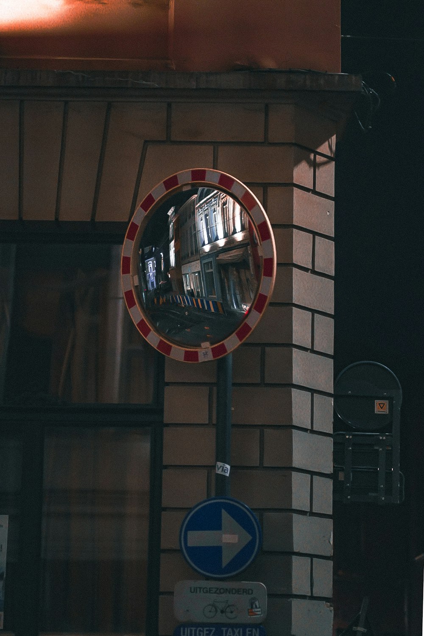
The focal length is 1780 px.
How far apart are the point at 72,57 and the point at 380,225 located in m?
8.29

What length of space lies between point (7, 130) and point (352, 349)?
8235 millimetres

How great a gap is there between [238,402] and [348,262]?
886 cm

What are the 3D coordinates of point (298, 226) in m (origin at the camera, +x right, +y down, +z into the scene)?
(0.61, -0.65, 12.65)

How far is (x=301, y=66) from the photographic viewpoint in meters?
13.2

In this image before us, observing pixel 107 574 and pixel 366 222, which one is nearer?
pixel 107 574

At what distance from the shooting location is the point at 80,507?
12453 mm

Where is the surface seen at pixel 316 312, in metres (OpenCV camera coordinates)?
(0.75, -0.04, 12.75)

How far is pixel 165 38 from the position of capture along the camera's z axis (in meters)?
13.3

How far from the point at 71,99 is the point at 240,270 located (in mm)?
2620

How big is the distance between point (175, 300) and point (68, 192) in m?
1.88

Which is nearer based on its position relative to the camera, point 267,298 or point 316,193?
point 267,298

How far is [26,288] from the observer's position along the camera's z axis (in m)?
13.0

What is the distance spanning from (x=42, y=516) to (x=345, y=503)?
18.8 ft

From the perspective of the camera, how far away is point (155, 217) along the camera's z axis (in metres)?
11.5

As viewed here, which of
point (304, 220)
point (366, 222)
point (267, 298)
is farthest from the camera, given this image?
point (366, 222)

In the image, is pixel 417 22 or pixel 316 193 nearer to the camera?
pixel 316 193

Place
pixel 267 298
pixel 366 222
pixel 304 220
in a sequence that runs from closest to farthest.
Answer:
pixel 267 298 < pixel 304 220 < pixel 366 222

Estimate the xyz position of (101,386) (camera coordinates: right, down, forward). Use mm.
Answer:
(-786, 487, 12695)

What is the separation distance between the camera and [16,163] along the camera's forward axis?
12.9 meters

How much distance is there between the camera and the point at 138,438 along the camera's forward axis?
41.2 feet

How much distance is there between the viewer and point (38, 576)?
12.2 meters

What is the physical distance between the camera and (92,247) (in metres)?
13.1
